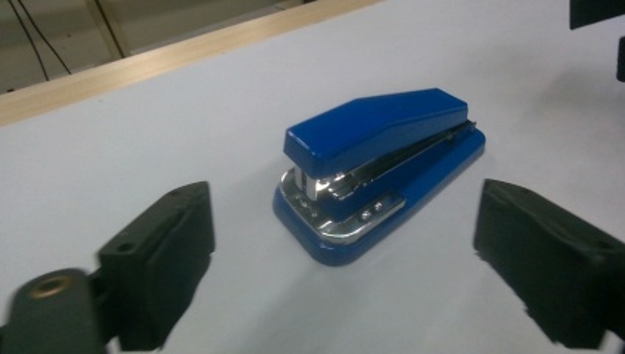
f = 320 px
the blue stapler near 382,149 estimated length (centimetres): 11.6
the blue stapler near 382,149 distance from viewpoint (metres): 0.145
